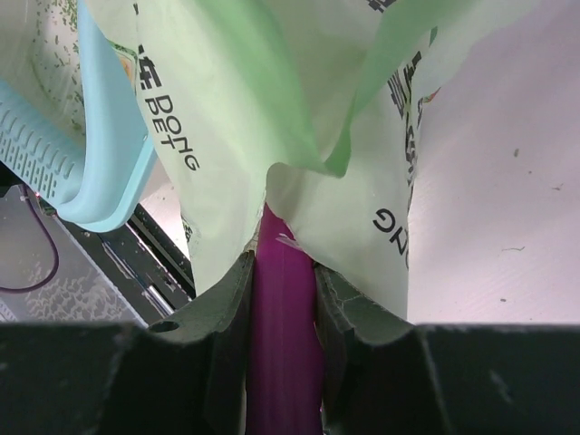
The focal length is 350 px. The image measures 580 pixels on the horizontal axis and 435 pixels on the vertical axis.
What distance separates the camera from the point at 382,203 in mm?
113

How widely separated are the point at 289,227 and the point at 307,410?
5.8cm

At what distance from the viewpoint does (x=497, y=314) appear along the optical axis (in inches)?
12.67

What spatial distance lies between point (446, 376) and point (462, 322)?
1.155ft

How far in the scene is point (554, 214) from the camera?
0.278m

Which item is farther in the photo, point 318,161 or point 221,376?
point 318,161

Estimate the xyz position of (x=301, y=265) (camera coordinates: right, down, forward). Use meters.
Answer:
(0.004, 0.016, 0.119)

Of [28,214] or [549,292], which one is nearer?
[549,292]

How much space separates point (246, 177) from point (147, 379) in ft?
0.307

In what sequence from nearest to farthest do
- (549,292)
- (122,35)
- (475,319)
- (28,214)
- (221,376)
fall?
(221,376), (122,35), (549,292), (475,319), (28,214)

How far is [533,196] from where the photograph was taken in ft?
0.920

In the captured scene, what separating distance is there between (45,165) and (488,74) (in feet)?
1.401

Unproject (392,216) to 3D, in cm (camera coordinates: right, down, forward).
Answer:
(3.3, -0.1, 11.5)

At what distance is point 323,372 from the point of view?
0.325ft

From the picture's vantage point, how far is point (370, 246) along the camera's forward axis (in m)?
0.114

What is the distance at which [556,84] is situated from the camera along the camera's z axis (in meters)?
0.253

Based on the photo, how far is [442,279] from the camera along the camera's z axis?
0.333m

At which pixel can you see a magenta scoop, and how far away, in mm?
(283, 348), 101 mm
